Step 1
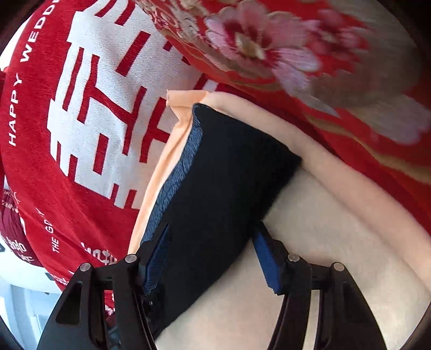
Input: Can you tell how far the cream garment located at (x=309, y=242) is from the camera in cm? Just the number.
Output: 7.7
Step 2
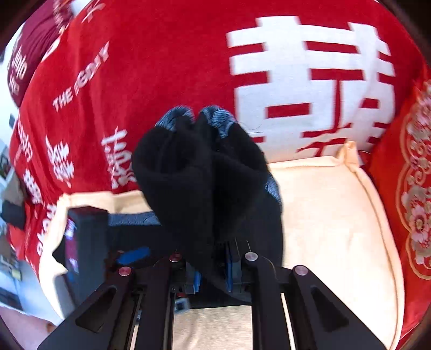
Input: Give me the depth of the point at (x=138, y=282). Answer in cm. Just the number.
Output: 6.2
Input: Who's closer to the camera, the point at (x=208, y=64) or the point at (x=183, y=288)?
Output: point at (x=183, y=288)
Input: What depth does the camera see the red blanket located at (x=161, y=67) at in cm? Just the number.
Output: 20.0
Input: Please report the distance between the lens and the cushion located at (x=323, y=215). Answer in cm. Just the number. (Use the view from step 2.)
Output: 21.1
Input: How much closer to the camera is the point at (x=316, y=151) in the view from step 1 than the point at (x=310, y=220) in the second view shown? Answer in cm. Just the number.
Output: 14.0
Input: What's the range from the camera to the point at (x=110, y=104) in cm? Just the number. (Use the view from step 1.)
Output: 18.4
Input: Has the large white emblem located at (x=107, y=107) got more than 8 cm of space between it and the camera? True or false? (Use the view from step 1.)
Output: True
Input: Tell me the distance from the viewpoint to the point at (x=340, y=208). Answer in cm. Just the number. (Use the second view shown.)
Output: 20.7
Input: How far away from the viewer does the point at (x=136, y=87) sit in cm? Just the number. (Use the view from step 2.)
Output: 22.3
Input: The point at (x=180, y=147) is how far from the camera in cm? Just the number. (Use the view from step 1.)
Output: 24.0
